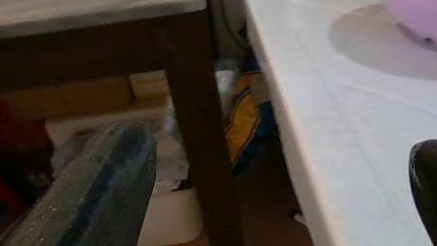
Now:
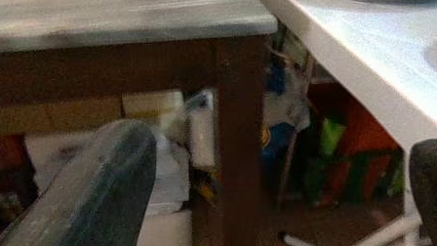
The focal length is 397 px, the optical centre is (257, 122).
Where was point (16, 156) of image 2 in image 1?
[40, 139]
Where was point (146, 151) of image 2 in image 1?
on the gripper
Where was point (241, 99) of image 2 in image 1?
[187, 79]
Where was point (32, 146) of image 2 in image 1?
[52, 130]
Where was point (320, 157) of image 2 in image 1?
hidden
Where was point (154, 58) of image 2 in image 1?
[88, 43]
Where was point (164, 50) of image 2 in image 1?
[95, 34]
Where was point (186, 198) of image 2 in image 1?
[185, 177]
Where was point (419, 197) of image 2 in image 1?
on the gripper
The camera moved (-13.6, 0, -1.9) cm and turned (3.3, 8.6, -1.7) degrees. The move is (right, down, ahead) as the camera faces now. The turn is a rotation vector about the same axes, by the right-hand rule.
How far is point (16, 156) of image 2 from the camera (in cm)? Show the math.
Match in image 1: (40, 139)
Lens distortion: small
Without the rotation = (40, 139) rotated by (-3.3, -8.6, 1.7) degrees = (-47, 157)
Disparity in x = -47 - 16 = -63 px
Pixels from centre = -47 - 257 = -304 px
Depth = (focal length * move right - pixels from centre * move ahead) / disparity = (397 * (-13.6) - (-304) * (-1.9)) / (-63) = (-5399.2 - 577.6) / (-63) = -5976.8 / (-63) = 94.9 cm
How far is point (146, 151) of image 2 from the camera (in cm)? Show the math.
Match in image 1: it moves with the camera, so can't triangulate
Estimated depth ~ 9.1 cm
